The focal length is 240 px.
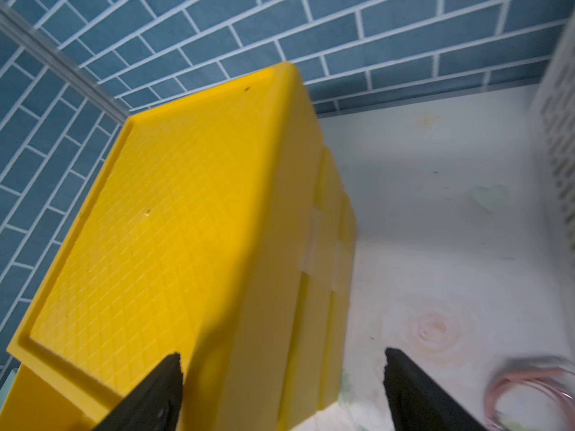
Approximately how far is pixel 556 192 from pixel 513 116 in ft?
0.370

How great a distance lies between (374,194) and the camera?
1.145 ft

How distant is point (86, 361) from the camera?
12.7 cm

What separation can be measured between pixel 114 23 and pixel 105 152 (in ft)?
0.991

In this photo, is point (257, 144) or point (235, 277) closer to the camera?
point (235, 277)

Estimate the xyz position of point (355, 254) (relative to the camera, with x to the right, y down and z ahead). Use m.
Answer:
(0.088, 0.049, 0.322)

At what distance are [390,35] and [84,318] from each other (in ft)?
1.495

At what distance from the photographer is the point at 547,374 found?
0.695 feet

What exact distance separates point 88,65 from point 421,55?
2.244 ft

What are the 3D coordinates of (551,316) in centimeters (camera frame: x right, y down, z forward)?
(23.9, 8.6, 22.7)

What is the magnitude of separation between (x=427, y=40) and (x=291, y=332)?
402 millimetres

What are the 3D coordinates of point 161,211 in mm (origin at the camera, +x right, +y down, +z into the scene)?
(-83, -2, 155)

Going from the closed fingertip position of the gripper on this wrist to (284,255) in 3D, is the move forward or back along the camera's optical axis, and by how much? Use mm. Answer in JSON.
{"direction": "forward", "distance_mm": 45}

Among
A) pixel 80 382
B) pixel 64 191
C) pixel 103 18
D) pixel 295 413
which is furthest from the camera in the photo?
pixel 64 191

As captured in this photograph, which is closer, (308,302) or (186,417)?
(186,417)

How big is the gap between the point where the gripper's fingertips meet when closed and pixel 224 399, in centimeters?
2.7

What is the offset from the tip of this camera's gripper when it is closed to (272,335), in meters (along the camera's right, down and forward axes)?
(-0.005, 0.006, 0.034)

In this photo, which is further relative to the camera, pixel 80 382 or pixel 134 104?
pixel 134 104

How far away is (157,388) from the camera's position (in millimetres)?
72

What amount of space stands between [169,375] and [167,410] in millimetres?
11

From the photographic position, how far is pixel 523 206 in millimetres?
273

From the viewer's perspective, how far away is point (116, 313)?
0.437 ft

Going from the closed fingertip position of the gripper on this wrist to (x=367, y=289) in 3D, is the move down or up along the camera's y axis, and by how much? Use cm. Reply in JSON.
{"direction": "down", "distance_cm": 3.1}

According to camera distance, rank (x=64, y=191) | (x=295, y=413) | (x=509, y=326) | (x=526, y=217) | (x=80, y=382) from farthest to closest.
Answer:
(x=64, y=191), (x=526, y=217), (x=509, y=326), (x=295, y=413), (x=80, y=382)

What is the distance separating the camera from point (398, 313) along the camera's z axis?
27.4 centimetres

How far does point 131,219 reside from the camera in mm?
166

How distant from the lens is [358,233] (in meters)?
0.333
